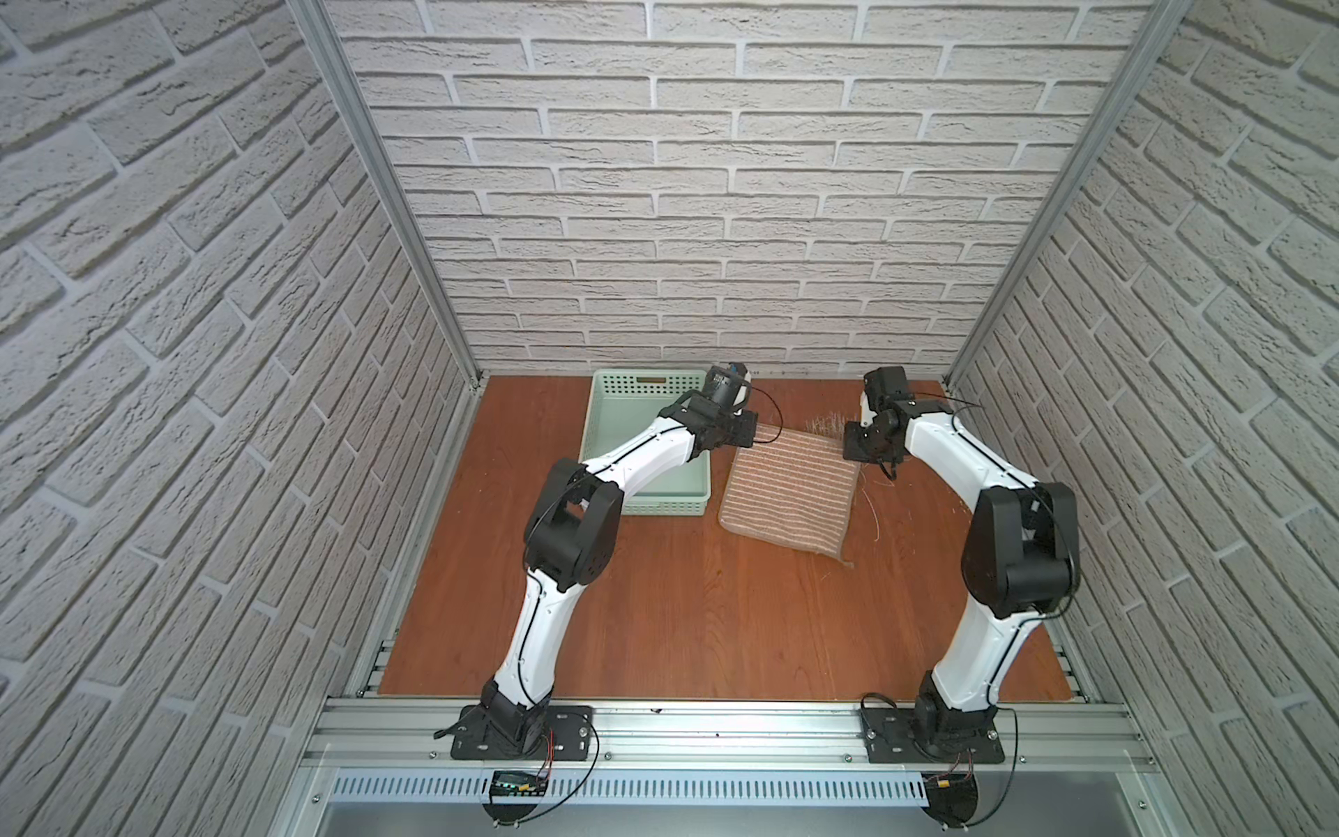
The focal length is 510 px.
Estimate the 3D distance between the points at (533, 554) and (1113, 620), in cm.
89.9
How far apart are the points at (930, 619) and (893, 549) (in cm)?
13.3
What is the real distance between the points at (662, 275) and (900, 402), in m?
0.567
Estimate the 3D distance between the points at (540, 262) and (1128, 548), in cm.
114.1
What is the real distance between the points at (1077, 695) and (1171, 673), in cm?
15.0
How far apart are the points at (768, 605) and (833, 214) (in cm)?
72.9
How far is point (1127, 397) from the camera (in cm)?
77.4
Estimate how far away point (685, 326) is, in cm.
116.1
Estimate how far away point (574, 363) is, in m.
1.246
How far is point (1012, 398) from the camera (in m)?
1.057
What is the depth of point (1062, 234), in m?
0.925
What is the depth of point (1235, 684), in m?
0.623
